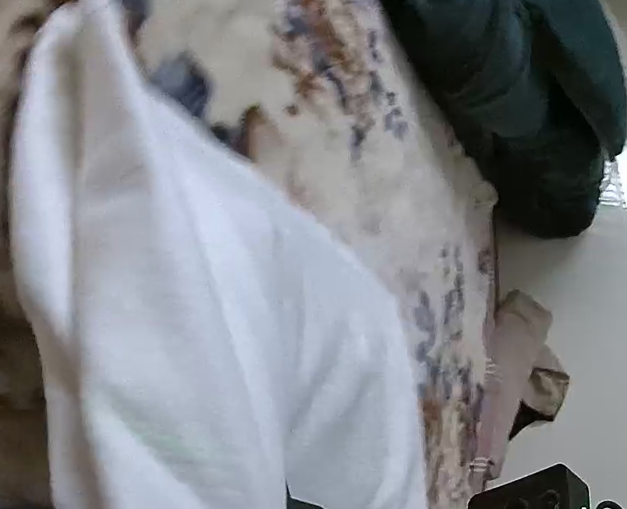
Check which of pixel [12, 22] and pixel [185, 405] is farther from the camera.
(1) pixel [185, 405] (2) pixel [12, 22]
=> (2) pixel [12, 22]
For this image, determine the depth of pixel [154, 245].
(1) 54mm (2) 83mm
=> (2) 83mm
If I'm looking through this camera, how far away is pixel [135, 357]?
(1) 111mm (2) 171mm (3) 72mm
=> (3) 72mm
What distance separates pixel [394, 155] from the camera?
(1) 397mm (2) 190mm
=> (1) 397mm
